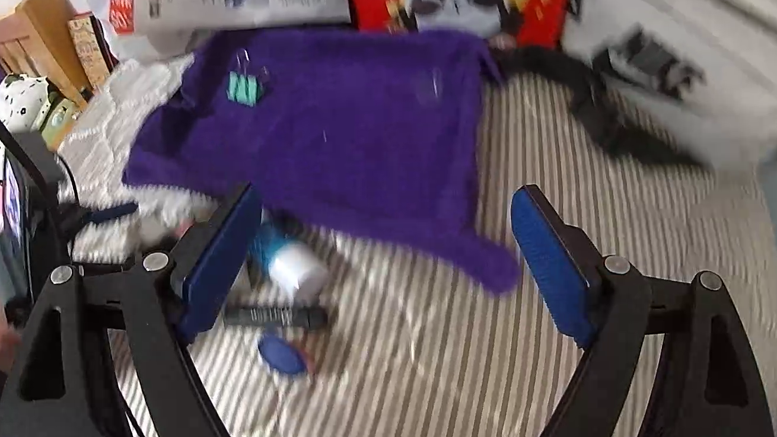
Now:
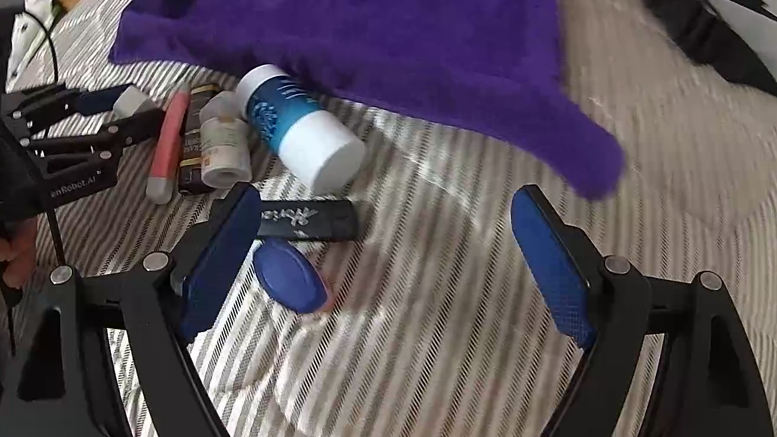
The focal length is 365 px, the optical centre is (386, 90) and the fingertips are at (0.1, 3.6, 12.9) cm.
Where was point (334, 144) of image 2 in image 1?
[305, 268]
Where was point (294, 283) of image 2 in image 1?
[286, 359]
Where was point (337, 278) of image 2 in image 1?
[315, 356]
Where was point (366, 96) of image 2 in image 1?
[328, 226]
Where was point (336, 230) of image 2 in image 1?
[312, 323]
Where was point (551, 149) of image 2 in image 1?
[463, 262]
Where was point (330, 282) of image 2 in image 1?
[310, 358]
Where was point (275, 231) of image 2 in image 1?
[271, 326]
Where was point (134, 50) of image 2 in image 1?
[143, 176]
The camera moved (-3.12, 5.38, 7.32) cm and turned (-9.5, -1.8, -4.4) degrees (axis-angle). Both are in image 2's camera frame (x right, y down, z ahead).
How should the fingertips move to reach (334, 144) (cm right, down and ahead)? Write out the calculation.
In image 1: (305, 268)
Lens distortion: too large to triangulate
Depth ≈ 16.4 cm
Right of the camera = (x - centre x) * depth / focal length = (334 - 386) * 16.4 / 365 = -2.3 cm
Down from the camera = (y - centre y) * depth / focal length = (144 - 90) * 16.4 / 365 = 2.4 cm
Offset = (right, down, depth) - fingertips = (-2.3, 2.4, 16.4) - (0.1, 3.6, 12.9) = (-2.4, -1.2, 3.5) cm
If I closed now, would that point be between the fingertips? no
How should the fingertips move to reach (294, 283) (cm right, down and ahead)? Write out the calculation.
In image 1: (286, 359)
Lens distortion: too large to triangulate
Depth ≈ 12.6 cm
Right of the camera ≈ -3.6 cm
Down from the camera ≈ 7.6 cm
Offset = (right, down, depth) - fingertips = (-3.6, 7.6, 12.6) - (0.1, 3.6, 12.9) = (-3.7, 4.0, -0.3) cm
If I closed now, would that point be between the fingertips? no
